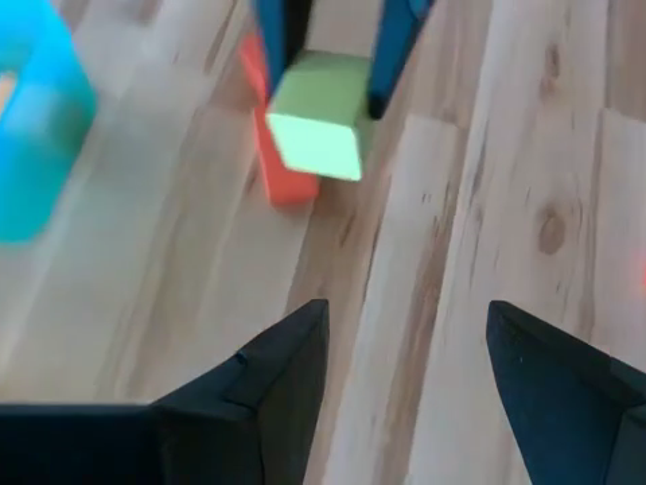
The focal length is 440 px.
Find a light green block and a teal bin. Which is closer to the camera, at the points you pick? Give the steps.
Light green block: at (320, 123), depth ~ 13.6 cm
Teal bin: at (6, 35), depth ~ 24.9 cm
Compare the depths: 13.6 < 24.9
Answer: light green block
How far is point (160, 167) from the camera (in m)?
0.264
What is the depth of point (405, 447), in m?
0.235
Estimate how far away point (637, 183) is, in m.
0.295
